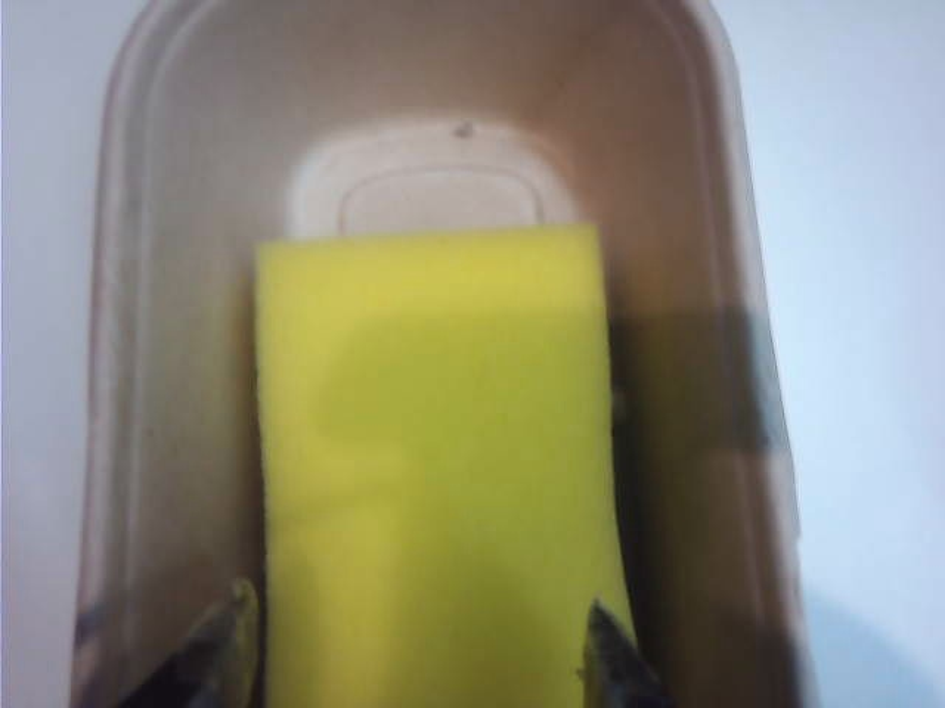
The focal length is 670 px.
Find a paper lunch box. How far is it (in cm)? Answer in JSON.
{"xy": [132, 368], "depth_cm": 11.4}
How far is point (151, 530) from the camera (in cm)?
11.2
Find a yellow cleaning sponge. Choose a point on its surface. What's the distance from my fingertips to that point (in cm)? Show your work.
Where the fingertips would meet: pixel (418, 613), depth ≈ 9.6 cm
Yellow cleaning sponge: pixel (436, 443), depth ≈ 12.0 cm
Forward = object depth − fingertip depth = 12.0 − 9.6 = 2.4 cm
Right of the fingertips ≈ 0.1 cm
Down from the fingertips ≈ -2.1 cm
Distance = √(forward² + right² + down²) = √(2.4² + 0.1² + (-2.1)²) = 3.2 cm
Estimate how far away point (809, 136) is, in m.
0.164
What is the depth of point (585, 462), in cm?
11.8
